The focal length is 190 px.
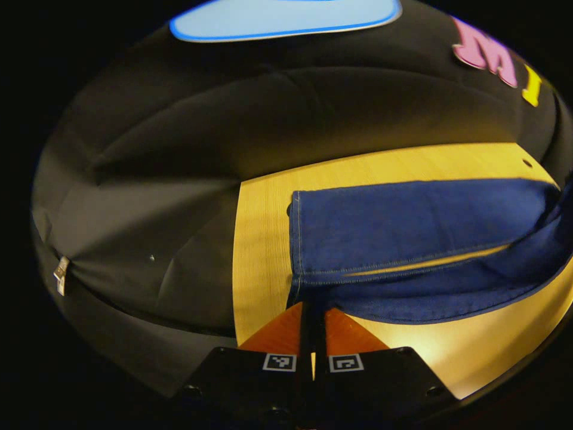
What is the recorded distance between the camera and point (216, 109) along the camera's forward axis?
8.44 inches

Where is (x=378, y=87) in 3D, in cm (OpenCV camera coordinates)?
(12.0, -21.0, 19.1)

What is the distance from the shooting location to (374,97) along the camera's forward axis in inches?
8.33

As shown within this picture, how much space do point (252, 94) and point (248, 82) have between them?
0.022 m

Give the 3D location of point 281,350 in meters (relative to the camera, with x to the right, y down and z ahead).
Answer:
(-0.006, 0.076, 0.072)

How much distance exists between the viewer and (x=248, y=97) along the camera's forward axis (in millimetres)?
202

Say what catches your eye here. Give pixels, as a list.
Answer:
- yellow wooden table [262, 239]

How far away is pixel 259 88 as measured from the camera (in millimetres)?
192

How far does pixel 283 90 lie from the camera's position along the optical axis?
0.200 meters

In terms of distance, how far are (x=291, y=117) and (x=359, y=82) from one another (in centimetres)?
11.7

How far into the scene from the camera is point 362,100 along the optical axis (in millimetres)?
219

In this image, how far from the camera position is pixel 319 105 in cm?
23.2

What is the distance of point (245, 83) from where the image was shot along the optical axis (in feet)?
0.593
